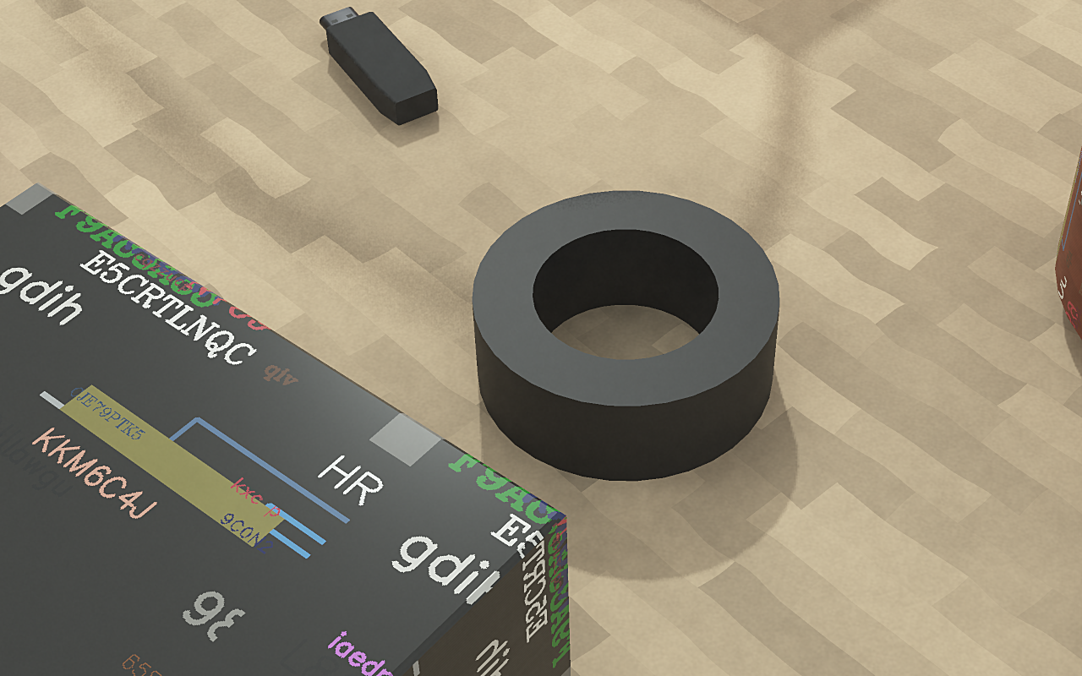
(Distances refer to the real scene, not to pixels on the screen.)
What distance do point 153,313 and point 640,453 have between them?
0.091 meters

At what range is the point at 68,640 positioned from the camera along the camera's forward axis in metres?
0.215

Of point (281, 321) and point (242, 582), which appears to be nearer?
point (242, 582)

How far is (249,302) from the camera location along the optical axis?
0.345 m

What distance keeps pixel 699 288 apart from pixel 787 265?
0.027 metres

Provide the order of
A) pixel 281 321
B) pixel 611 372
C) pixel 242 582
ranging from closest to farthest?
pixel 242 582 → pixel 611 372 → pixel 281 321

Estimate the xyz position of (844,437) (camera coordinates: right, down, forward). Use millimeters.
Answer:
(52, 17, 318)

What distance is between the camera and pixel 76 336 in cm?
25.0

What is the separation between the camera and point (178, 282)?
0.257 metres

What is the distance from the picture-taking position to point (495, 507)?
0.227m

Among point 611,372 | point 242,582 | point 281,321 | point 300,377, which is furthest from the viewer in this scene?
point 281,321

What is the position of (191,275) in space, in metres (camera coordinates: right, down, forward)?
(-0.066, -0.012, 0.351)

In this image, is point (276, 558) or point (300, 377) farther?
point (300, 377)

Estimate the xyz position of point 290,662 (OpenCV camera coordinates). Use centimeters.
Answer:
(-2.9, 3.7, 21.2)

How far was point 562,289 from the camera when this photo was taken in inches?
13.11

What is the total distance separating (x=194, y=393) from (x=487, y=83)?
16.3 cm

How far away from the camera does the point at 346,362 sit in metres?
0.333

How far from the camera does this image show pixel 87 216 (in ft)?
0.875

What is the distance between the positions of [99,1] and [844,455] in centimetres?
20.4

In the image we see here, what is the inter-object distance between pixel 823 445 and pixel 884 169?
0.075 m

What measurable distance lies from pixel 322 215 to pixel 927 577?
13.8 centimetres

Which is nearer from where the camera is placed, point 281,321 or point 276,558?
point 276,558

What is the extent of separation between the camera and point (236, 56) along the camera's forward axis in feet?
1.305
